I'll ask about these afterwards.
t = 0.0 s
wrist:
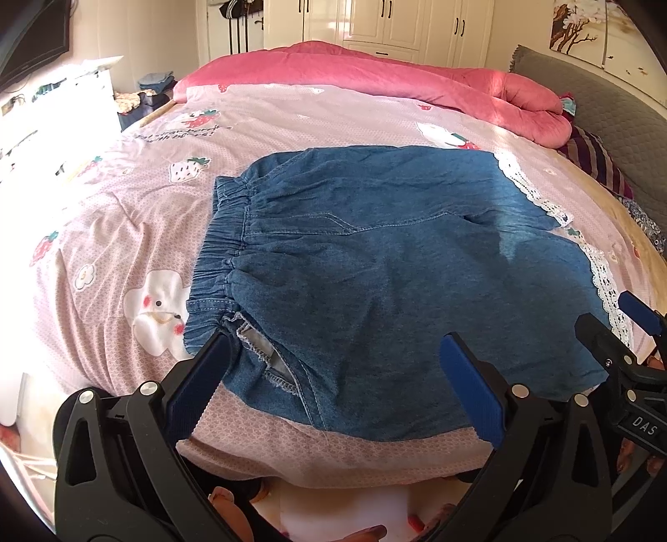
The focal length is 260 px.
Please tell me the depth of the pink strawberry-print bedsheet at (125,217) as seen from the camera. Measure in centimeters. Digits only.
23.7

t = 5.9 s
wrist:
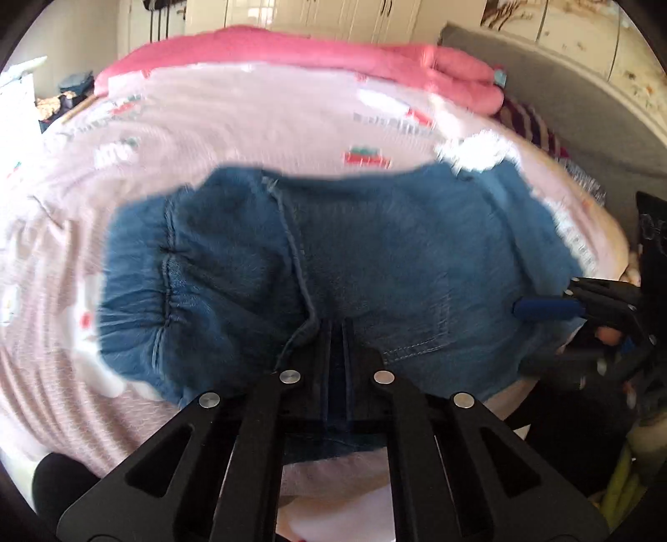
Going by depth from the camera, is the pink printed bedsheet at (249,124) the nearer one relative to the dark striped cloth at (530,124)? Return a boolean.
True

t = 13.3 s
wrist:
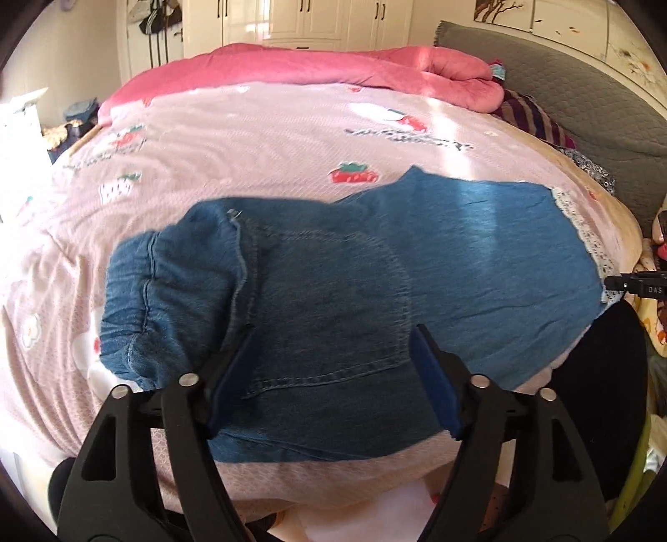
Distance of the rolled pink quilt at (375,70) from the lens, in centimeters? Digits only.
60.6

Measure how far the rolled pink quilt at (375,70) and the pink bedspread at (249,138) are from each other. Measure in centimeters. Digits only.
55.3

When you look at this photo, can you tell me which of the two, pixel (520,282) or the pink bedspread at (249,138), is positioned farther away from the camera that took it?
pink bedspread at (249,138)

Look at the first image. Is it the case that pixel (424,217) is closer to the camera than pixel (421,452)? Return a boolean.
False

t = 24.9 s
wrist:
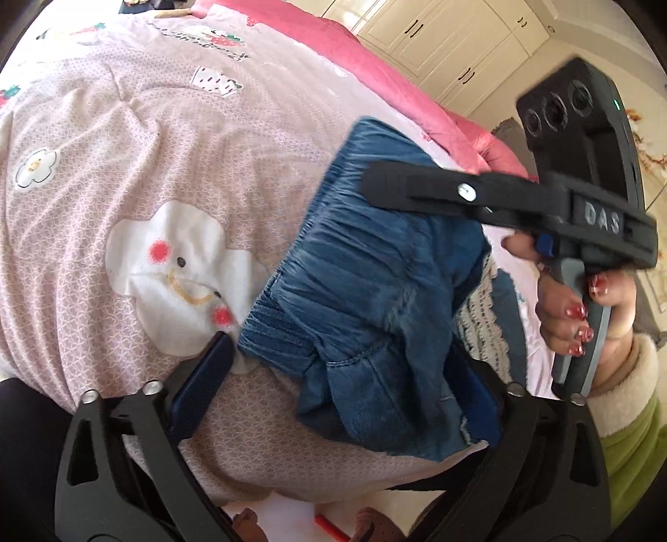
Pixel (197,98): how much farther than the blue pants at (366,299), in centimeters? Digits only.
8.9

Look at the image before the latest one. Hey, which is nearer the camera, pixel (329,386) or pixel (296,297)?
pixel (329,386)

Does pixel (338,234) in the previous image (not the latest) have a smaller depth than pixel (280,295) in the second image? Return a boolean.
False

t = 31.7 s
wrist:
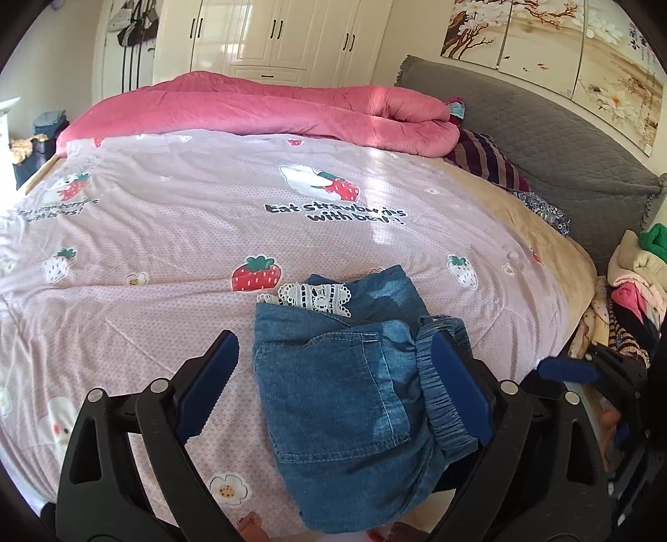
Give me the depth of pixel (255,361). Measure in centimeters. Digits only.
18.8

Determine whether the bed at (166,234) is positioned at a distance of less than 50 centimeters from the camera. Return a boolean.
True

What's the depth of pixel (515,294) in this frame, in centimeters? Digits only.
34.9

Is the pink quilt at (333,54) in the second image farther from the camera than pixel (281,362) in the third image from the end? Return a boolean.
True

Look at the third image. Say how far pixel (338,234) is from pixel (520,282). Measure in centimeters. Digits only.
16.2

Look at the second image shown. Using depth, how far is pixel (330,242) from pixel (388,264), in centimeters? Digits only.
3.4

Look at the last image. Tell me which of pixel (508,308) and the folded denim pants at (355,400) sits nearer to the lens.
folded denim pants at (355,400)

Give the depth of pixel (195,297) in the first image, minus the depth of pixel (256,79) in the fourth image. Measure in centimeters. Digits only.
-10.1

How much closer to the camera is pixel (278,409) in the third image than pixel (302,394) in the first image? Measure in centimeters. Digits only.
2.8

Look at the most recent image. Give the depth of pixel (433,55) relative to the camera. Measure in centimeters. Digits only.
155.5

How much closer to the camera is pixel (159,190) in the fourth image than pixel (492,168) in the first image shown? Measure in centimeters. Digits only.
25.2

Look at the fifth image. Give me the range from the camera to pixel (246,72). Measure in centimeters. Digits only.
190.2

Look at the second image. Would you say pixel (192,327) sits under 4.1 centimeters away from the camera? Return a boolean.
False

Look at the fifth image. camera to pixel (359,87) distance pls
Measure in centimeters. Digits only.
100.3

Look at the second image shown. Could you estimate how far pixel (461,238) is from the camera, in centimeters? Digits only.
15.9

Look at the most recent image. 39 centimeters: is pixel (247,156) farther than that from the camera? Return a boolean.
True

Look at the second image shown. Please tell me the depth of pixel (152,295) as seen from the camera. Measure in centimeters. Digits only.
9.4

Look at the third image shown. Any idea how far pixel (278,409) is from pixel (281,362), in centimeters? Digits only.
2.4

